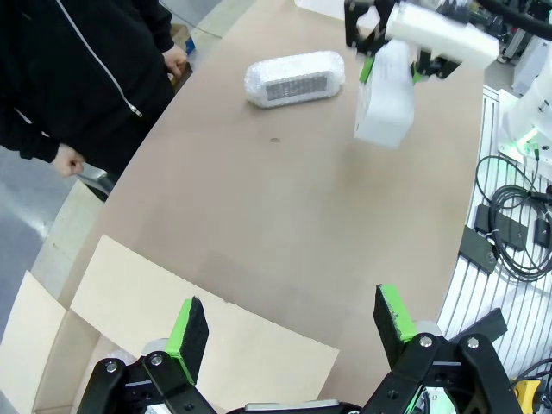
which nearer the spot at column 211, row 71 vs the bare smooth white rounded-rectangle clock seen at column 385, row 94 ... bare smooth white rounded-rectangle clock seen at column 385, row 94
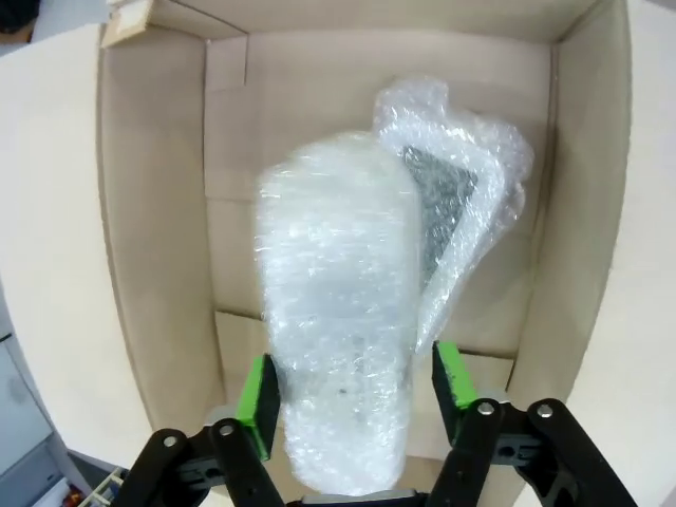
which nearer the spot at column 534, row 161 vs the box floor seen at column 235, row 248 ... spot at column 534, row 161
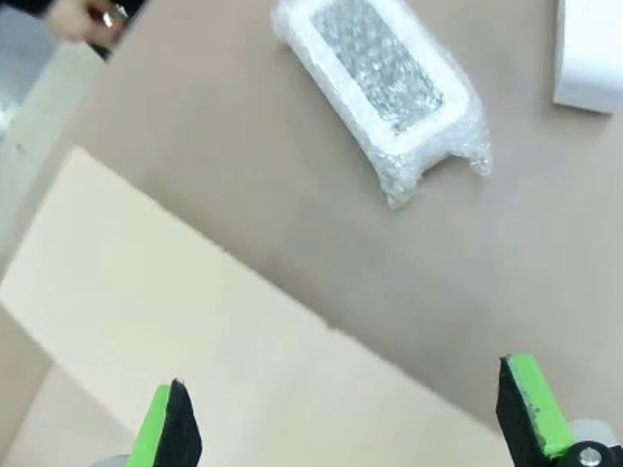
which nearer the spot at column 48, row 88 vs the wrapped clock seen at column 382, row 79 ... wrapped clock seen at column 382, row 79
